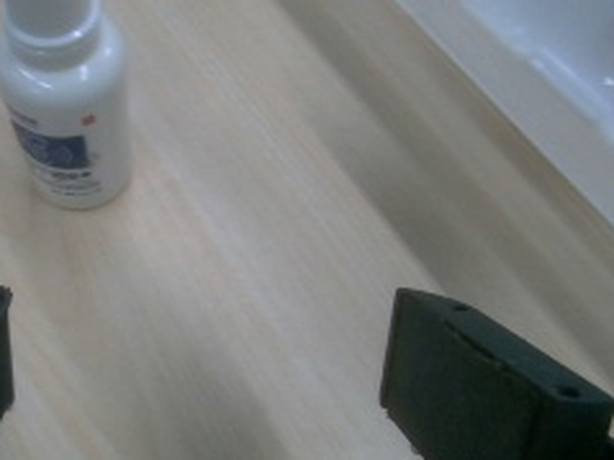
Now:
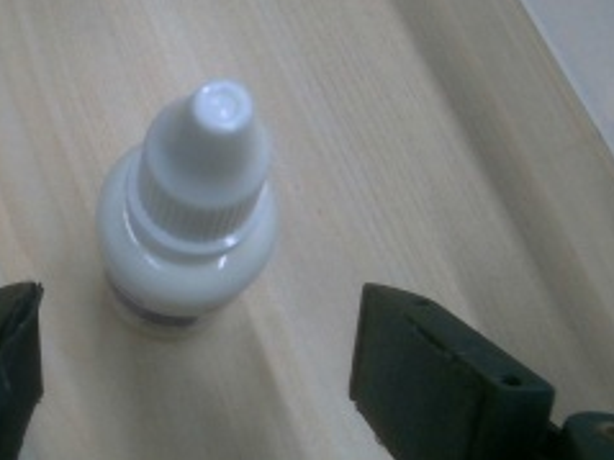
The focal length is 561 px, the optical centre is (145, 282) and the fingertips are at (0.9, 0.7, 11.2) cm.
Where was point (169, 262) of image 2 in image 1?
[42, 69]
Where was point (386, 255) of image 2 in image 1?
[256, 124]
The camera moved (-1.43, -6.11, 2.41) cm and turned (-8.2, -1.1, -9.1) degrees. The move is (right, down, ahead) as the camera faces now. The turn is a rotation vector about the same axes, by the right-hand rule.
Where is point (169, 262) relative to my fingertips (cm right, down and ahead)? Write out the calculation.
Same point in image 1: (42, 69)
Lens distortion: small
Corrected for the turn = (42, 69) rotated by (8.2, 1.1, 9.1) degrees = (90, -42)
Shift in y = -42 - 262 = -304 px
Pixels from centre = -42 - 282 = -324 px
Depth = (focal length · move down - pixels from centre · move ahead) / shift = (561 · (-6.11) - (-324) · 2.41) / (-304) = (-3427.71 - (-780.84)) / (-304) = -2646.87 / (-304) = 8.7 cm
Right of the camera = (x - centre x) · depth / focal length = (169 - 145) · 8.7 / 561 = 0.4 cm
Down from the camera = (y - centre y) · depth / focal length = (262 - 282) · 8.7 / 561 = -0.3 cm
From the fingertips = (right, down, depth) - fingertips = (0.4, -0.3, 8.7) - (0.9, 0.7, 11.2) = (-0.5, -1.0, -2.5) cm
Between the fingers? maybe
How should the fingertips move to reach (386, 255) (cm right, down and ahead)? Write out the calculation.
Same point in image 1: (256, 124)
Lens distortion: small
Corrected for the turn = (256, 124) rotated by (8.2, 1.1, 9.1) degrees = (305, 55)
Shift in y = 55 - 255 = -200 px
Pixels from centre = 55 - 282 = -227 px
Depth = (focal length · move down - pixels from centre · move ahead) / shift = (561 · (-6.11) - (-227) · 2.41) / (-200) = (-3427.71 - (-547.07)) / (-200) = -2880.64 / (-200) = 14.4 cm
Right of the camera = (x - centre x) · depth / focal length = (386 - 145) · 14.4 / 561 = 6.2 cm
Down from the camera = (y - centre y) · depth / focal length = (255 - 282) · 14.4 / 561 = -0.7 cm
From the fingertips = (right, down, depth) - fingertips = (6.2, -0.7, 14.4) - (0.9, 0.7, 11.2) = (5.3, -1.4, 3.2) cm
Between the fingers? no
